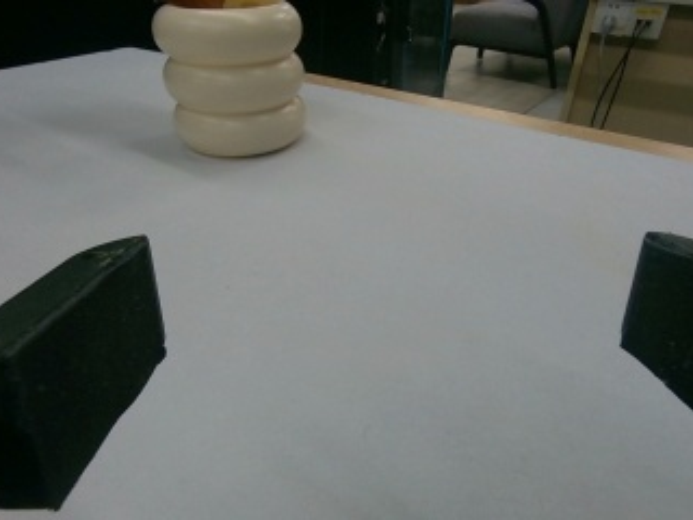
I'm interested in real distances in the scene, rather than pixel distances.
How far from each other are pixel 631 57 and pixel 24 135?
1.453 meters

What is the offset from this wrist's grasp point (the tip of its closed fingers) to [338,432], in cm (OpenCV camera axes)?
(-1.4, 5.3, 5.1)

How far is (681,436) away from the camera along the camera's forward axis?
0.520ft

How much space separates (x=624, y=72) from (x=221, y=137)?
1.375 meters

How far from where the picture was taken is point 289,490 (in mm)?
147

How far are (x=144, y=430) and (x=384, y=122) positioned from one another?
0.337 meters

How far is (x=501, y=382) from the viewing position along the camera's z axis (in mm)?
180

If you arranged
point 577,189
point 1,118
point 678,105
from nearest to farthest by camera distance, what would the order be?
1. point 577,189
2. point 1,118
3. point 678,105

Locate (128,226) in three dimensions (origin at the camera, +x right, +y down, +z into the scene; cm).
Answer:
(-12.6, -1.9, 27.6)

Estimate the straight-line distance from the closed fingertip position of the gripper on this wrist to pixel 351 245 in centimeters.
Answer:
14.8

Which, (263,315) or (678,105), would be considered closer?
(263,315)

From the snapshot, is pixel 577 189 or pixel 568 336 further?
pixel 577 189

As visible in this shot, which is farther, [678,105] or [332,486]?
[678,105]

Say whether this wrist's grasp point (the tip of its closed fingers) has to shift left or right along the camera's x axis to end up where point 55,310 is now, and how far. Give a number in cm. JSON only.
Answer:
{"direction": "left", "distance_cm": 5.0}

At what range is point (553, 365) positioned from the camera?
0.186 m

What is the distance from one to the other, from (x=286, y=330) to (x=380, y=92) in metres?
0.420

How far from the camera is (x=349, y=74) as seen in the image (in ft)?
5.127

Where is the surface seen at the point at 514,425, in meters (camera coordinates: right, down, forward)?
(0.059, 0.058, 0.164)

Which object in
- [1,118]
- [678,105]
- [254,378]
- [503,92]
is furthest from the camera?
[503,92]

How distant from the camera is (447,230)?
0.271 metres

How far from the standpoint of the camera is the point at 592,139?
17.45 inches

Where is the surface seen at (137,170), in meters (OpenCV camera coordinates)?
(-0.149, -0.064, 0.339)

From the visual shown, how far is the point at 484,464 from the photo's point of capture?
0.152 meters

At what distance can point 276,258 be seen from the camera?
24.9 centimetres

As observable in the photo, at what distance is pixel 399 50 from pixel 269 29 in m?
1.407

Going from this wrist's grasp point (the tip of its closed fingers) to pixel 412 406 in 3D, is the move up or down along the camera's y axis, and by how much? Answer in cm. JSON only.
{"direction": "down", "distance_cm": 4.7}

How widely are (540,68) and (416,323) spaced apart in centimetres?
396.6
